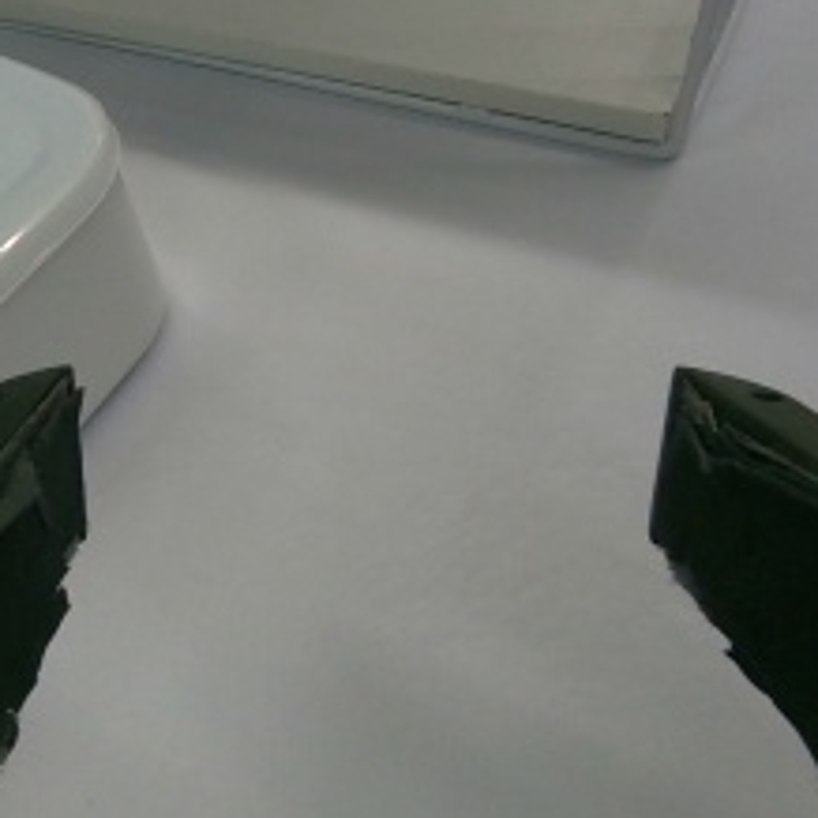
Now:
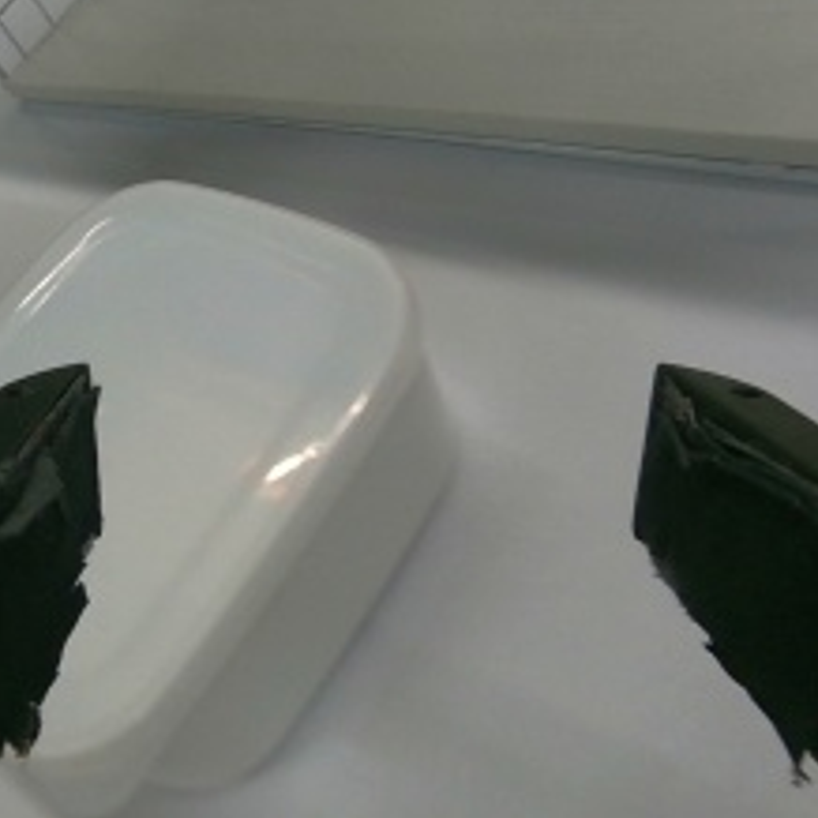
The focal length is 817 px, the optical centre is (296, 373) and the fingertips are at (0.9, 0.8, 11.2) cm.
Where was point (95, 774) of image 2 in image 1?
out of view
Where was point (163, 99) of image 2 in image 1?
out of view
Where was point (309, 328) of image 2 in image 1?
[10, 155]
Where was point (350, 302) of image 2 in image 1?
[55, 133]
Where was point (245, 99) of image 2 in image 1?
[30, 6]
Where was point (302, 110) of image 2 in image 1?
[81, 23]
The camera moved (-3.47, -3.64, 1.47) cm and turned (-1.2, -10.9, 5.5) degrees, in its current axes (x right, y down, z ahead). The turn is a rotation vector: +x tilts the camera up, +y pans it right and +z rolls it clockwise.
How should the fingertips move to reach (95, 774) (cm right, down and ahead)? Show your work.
In image 1: out of view, so can't triangulate
Depth ≈ 14.0 cm
Right of the camera = (x − centre x) × depth ÷ focal length = (95 − 296) × 14.0 ÷ 817 = -3.4 cm
Down from the camera = (y − centre y) × depth ÷ focal length = (774 − 373) × 14.0 ÷ 817 = 6.9 cm
Offset = (right, down, depth) − fingertips = (-3.4, 6.9, 14.0) − (0.9, 0.8, 11.2) = (-4.3, 6.1, 2.8) cm
Between the fingers? no
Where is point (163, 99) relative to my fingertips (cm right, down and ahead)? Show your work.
In image 1: out of view, so can't triangulate
Depth ≈ 33.4 cm
Right of the camera = (x − centre x) × depth ÷ focal length = (163 − 296) × 33.4 ÷ 817 = -5.4 cm
Down from the camera = (y − centre y) × depth ÷ focal length = (99 − 373) × 33.4 ÷ 817 = -11.2 cm
Offset = (right, down, depth) − fingertips = (-5.4, -11.2, 33.4) − (0.9, 0.8, 11.2) = (-6.3, -12.0, 22.2) cm
Between the fingers? no
